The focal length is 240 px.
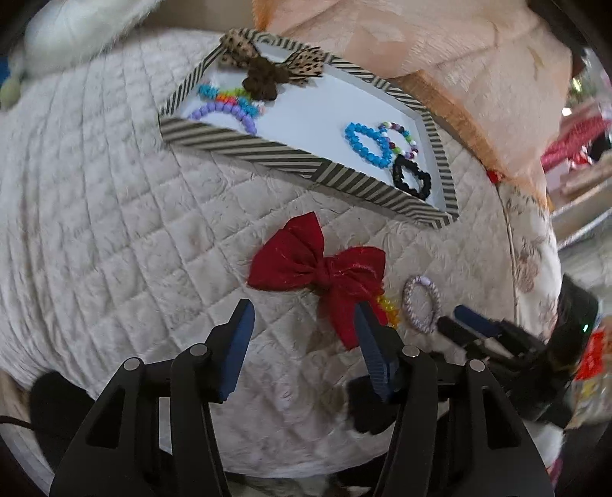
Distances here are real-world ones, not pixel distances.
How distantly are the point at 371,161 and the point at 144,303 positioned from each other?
0.26 meters

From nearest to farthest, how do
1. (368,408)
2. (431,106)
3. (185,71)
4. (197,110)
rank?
1. (368,408)
2. (197,110)
3. (185,71)
4. (431,106)

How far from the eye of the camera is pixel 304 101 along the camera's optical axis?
9.75 inches

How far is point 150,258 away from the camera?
145mm

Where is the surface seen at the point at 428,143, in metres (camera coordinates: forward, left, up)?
(0.304, -0.196, 0.166)

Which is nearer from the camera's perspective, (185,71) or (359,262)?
(359,262)

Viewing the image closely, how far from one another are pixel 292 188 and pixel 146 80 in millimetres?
245

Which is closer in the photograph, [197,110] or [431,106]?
[197,110]

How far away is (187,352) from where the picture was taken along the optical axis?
72 mm

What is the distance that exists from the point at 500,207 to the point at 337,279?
567 mm

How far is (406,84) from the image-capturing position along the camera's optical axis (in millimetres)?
324

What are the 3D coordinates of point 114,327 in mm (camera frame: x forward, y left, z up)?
(119, 132, -54)

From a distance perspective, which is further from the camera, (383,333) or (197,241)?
(197,241)

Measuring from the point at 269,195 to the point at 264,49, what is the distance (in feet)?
0.85

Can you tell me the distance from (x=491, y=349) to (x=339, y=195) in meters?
0.20

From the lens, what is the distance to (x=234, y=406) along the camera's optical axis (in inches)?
5.33

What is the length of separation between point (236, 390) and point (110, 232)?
15.1cm

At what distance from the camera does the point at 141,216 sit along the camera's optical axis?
0.15m

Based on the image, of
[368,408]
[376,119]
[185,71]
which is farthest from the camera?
[376,119]

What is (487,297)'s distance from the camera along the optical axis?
278 mm

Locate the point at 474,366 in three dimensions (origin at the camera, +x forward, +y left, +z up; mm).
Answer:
(61, -62, -42)

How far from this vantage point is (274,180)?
20.4 centimetres

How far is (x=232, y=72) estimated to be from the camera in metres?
0.23
